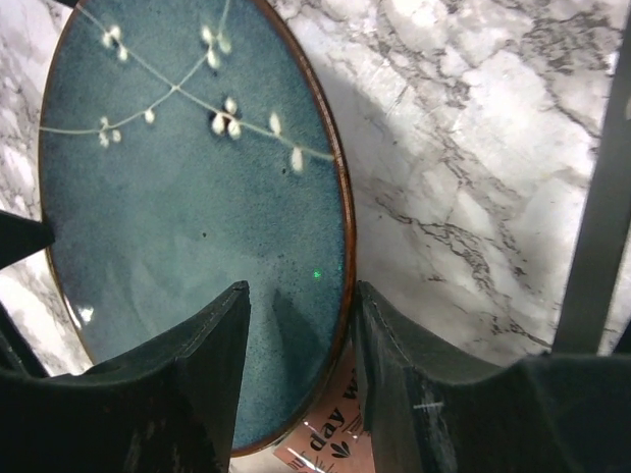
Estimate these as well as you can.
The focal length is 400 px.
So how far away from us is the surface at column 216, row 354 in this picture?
10.1 centimetres
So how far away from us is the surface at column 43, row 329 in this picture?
32.0 centimetres
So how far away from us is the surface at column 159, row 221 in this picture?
20.9 centimetres
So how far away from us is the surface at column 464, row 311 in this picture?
18.8 centimetres
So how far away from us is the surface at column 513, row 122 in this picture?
17.1 centimetres
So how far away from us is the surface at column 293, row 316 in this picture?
16.9 centimetres
